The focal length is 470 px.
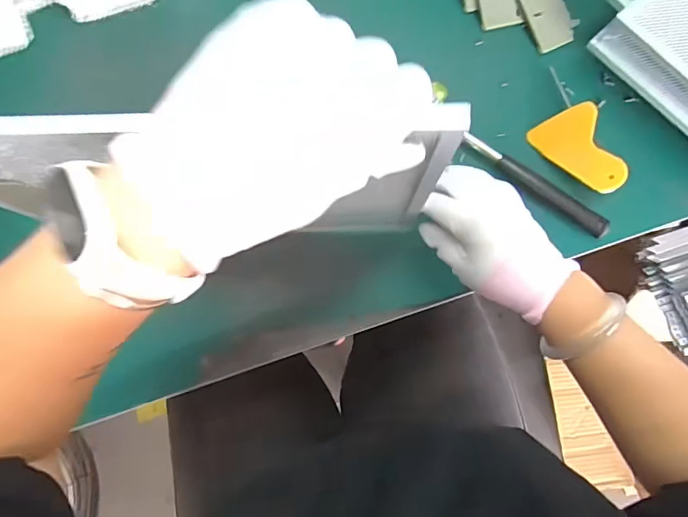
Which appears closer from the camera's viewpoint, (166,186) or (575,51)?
(166,186)

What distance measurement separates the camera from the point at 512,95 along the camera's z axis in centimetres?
53.8

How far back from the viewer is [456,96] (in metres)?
0.555

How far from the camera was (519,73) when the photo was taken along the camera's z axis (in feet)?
1.774

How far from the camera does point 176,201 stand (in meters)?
0.198

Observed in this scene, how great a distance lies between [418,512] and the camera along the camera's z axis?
0.269 m

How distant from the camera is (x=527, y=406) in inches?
34.93

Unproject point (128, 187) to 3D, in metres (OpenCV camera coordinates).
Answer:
(-0.087, -0.028, 0.186)

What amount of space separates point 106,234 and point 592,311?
35.7cm

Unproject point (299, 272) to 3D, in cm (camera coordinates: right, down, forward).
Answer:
(-4.5, 1.4, 47.0)

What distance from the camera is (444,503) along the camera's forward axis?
0.901 ft

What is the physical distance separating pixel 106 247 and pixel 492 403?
56.6 cm

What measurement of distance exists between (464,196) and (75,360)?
0.326 meters

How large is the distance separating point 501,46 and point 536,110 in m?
0.089

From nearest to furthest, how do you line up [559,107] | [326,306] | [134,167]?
[134,167] → [326,306] → [559,107]

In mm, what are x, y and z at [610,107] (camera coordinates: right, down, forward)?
(313, -178, 555)

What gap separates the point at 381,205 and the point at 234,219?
26.9cm

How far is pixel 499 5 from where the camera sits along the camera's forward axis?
1.787 ft

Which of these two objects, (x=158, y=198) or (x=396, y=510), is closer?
(x=158, y=198)

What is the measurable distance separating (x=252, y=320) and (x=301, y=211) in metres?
0.258

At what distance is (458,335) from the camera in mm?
664

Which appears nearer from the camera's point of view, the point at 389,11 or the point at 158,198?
the point at 158,198

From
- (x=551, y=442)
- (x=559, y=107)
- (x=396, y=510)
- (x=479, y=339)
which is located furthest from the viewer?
(x=551, y=442)
